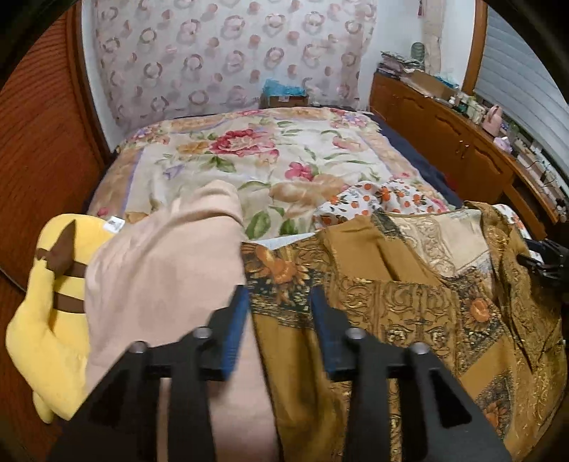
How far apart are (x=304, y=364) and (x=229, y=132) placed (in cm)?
88.9

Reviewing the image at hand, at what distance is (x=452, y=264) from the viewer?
0.566ft

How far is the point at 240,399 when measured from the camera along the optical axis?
0.09 metres

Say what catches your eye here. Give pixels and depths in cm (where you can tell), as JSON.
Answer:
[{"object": "yellow plush", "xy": [53, 320]}, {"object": "wooden cabinet", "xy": [445, 135], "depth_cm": 100.8}, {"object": "floral bedspread", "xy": [267, 156], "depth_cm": 69.2}, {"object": "pink cloth", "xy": [167, 267], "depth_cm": 12.5}]

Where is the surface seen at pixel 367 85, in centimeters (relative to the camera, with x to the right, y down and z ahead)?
(79.6, -138.7, 150.5)

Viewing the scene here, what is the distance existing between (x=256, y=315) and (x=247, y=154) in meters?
0.67

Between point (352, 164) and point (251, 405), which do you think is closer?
point (251, 405)

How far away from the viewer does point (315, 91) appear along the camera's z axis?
148.8 centimetres

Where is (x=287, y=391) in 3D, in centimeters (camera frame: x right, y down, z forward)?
(0.4, 8.0, 9.6)

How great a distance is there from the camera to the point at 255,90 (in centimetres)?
141.7

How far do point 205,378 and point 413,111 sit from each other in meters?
1.83

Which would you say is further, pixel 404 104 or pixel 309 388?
pixel 404 104

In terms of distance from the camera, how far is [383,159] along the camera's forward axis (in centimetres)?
73.8

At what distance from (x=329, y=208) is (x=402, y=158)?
55.9cm

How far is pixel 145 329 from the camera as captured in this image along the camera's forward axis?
0.359ft

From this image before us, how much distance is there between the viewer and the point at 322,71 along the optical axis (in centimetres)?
135.7

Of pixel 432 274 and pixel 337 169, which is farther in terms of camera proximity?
pixel 337 169

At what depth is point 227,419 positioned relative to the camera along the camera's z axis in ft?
0.28
